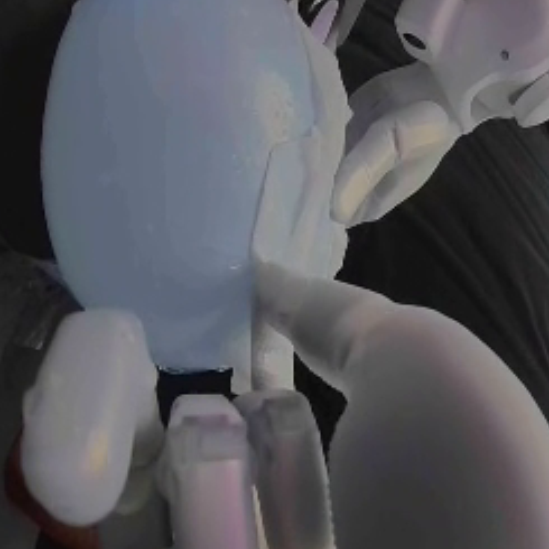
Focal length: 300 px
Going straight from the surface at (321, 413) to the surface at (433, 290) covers 54.8 centimetres.
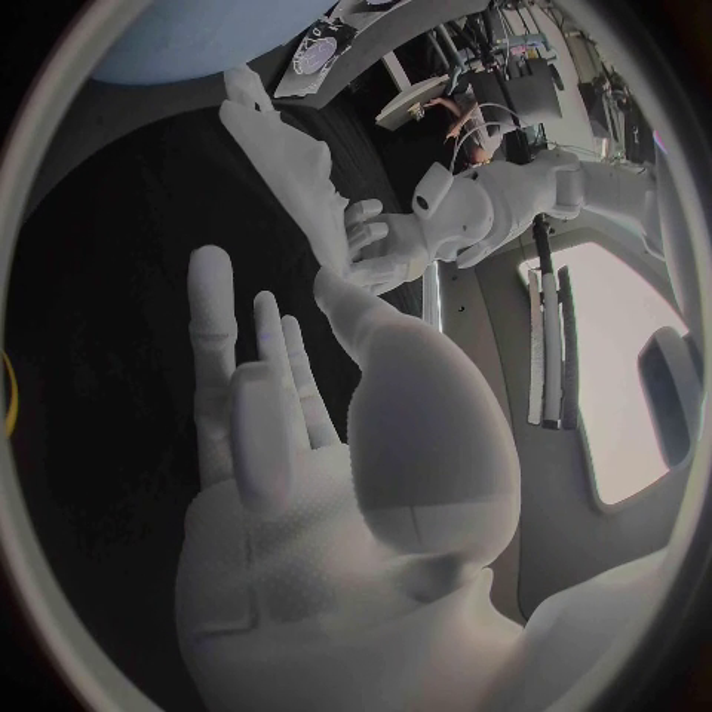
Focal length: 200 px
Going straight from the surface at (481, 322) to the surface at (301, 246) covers 174.5 centimetres.
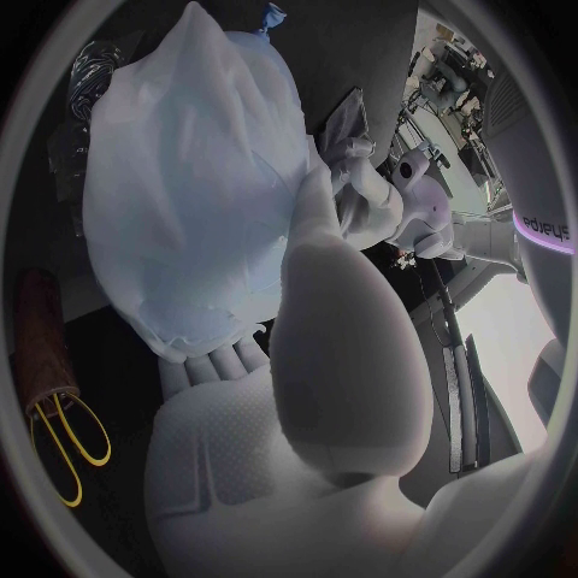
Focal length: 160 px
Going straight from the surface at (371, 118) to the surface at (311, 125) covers 18.0 centimetres.
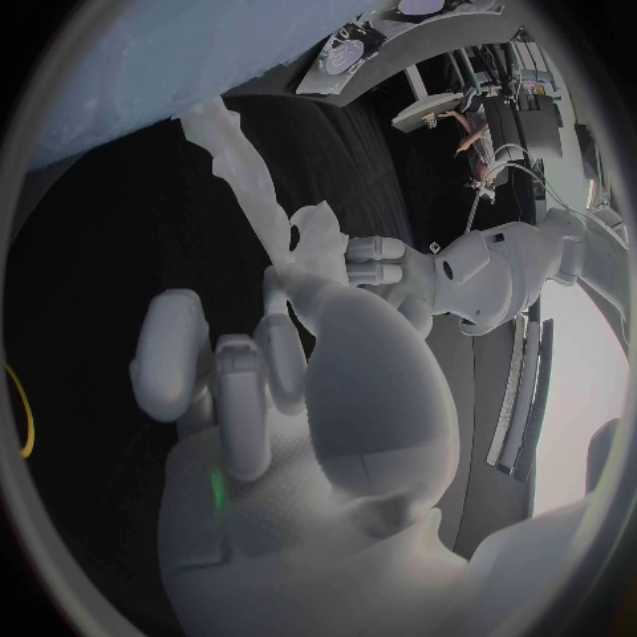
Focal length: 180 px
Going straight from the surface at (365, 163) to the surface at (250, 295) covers 128.8 centimetres.
